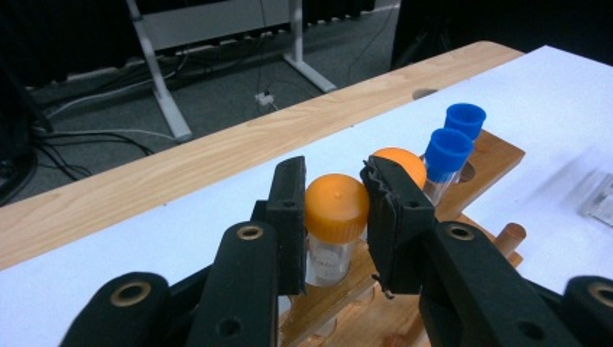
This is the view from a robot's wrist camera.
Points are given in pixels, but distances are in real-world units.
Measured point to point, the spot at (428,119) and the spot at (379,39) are 196 centimeters apart.
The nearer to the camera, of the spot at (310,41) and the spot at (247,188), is the spot at (247,188).
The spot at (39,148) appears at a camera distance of 128 centimeters.
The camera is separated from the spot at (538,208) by 26 centimeters.
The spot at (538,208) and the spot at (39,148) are 165 centimeters apart.
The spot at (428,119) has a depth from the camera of 35 centimeters.
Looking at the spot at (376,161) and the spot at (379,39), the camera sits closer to the spot at (376,161).
